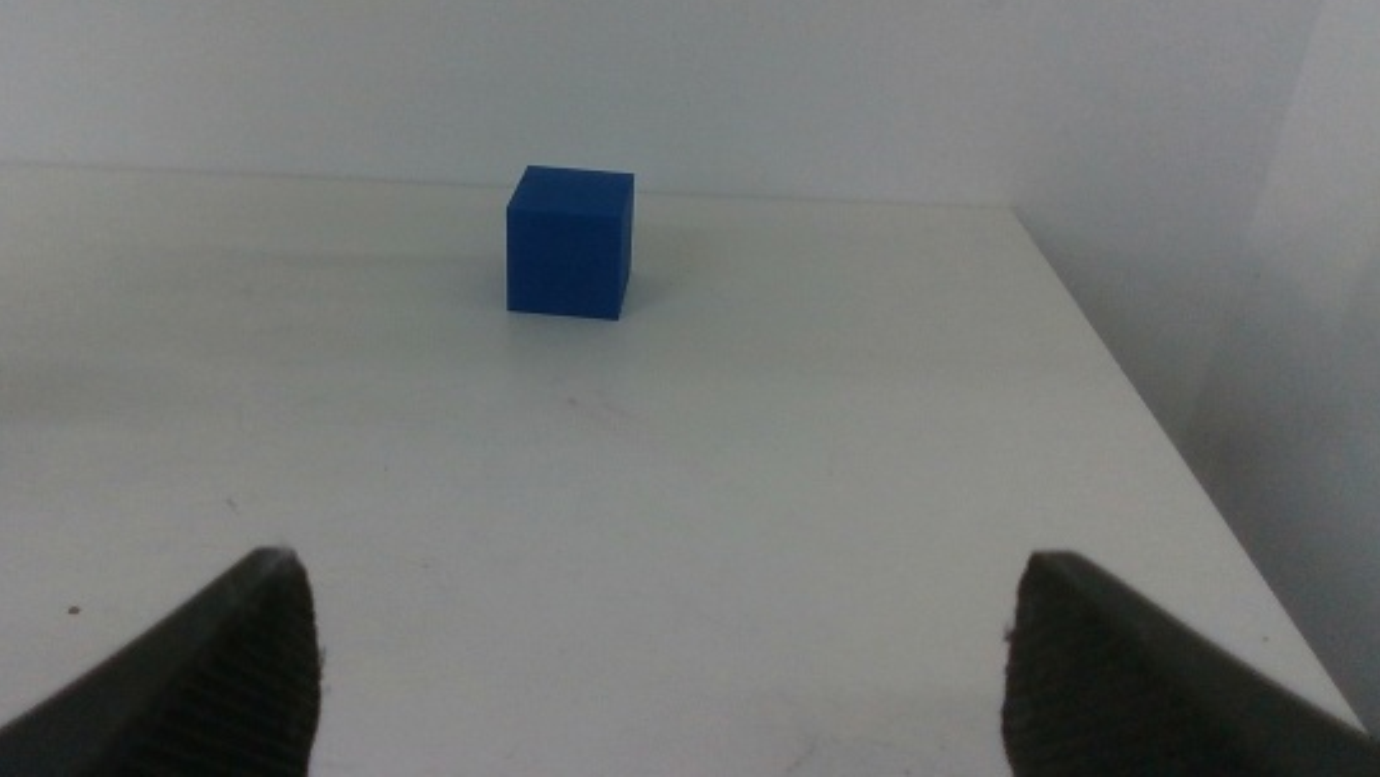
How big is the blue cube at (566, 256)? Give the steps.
Actual span ~ 6.6 cm
Endpoints: (563, 315), (571, 170)
Span in the image = sqrt((571 - 563)**2 + (315 - 170)**2) = 145 px
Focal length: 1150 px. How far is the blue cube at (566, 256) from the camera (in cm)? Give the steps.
Distance = focal length * actual span / span in the image = 1150 * 6.6 / 145 = 52.3 cm
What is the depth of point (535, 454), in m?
0.421
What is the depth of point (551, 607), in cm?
35.0
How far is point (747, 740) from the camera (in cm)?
30.8
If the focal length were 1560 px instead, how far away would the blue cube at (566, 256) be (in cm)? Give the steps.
Distance = focal length * actual span / span in the image = 1560 * 6.6 / 145 = 71.0 cm
